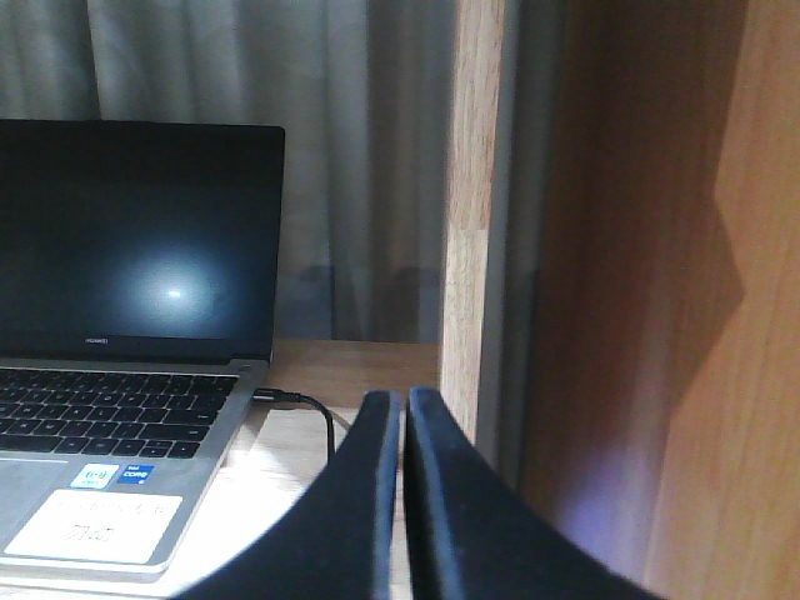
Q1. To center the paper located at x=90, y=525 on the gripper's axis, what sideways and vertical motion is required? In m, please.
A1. 0.173 m to the left, 0.188 m down

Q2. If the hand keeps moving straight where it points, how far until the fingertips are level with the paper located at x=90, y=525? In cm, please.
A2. about 18.2 cm

